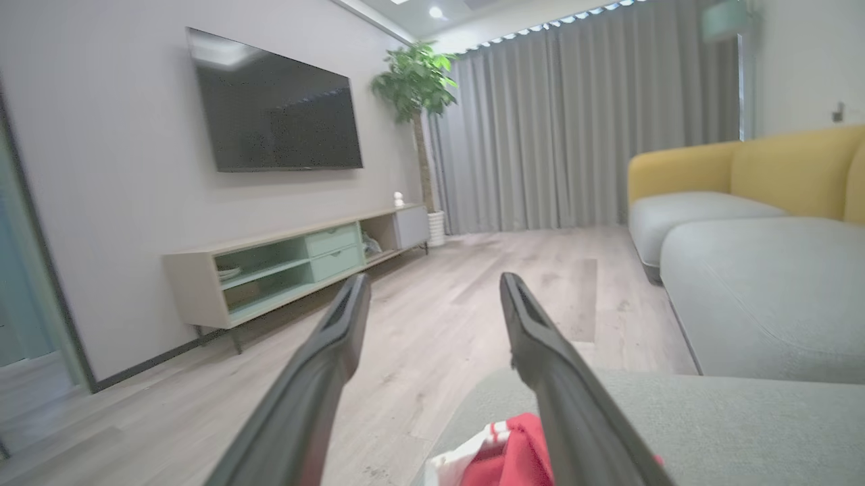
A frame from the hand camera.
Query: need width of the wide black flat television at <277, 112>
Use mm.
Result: Just about 720 mm.
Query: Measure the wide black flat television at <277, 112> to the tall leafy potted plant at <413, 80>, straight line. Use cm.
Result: About 141.4 cm, straight-line.
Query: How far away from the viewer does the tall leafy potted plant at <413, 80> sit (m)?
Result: I'd estimate 2.955 m.
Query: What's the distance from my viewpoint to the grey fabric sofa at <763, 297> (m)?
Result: The depth is 0.621 m.
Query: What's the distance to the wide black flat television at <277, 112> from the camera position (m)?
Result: The wide black flat television at <277, 112> sits about 2.014 m away.
